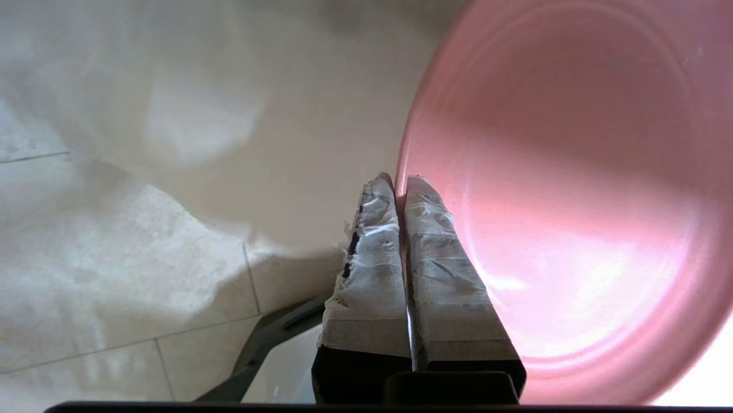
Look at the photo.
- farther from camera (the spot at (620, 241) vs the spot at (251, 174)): The spot at (251, 174)
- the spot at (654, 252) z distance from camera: 20.2 centimetres
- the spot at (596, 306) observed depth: 20.1 centimetres
